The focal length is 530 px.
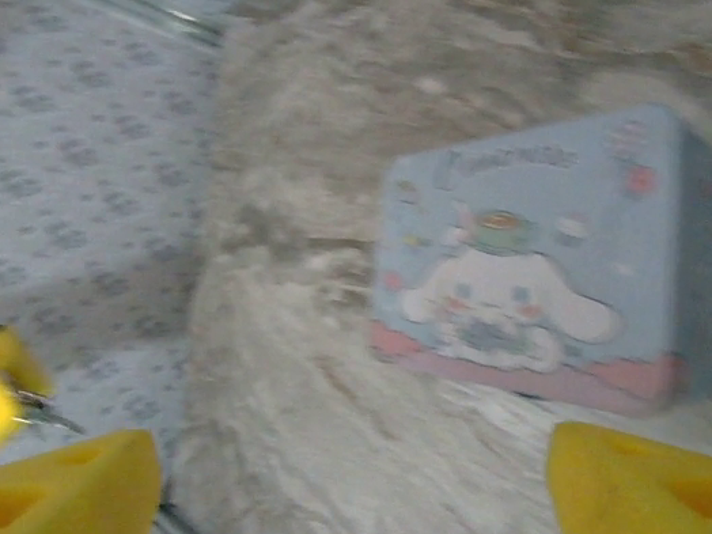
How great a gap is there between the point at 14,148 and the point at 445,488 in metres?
0.65

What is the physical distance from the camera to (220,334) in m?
0.66

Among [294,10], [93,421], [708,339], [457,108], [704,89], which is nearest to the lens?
[708,339]

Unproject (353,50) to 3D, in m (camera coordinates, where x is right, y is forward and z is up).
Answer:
(-0.002, 0.516, 0.213)

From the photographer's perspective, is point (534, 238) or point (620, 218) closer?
point (620, 218)

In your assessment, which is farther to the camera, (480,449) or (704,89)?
(480,449)

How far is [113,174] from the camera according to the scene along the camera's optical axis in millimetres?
732

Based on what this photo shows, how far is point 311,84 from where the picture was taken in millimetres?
568

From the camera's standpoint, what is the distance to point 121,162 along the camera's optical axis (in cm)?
73.9

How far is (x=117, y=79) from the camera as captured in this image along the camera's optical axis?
2.419 feet

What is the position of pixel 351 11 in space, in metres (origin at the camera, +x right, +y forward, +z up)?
(-0.005, 0.526, 0.258)

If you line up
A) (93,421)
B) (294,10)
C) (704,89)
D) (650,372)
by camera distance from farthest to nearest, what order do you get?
1. (93,421)
2. (294,10)
3. (704,89)
4. (650,372)

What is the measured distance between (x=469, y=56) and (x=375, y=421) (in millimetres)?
295

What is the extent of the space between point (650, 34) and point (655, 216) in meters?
0.15

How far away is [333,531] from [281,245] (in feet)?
0.93

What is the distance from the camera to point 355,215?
48.4 cm

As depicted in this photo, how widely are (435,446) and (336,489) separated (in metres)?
0.12

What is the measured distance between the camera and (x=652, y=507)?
0.07 metres

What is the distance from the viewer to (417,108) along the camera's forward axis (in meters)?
0.44

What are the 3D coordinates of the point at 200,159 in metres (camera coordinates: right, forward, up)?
(-0.241, 0.812, 0.166)

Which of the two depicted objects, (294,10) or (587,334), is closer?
(587,334)

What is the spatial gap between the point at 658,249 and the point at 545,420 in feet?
0.48

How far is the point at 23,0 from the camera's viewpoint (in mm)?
665
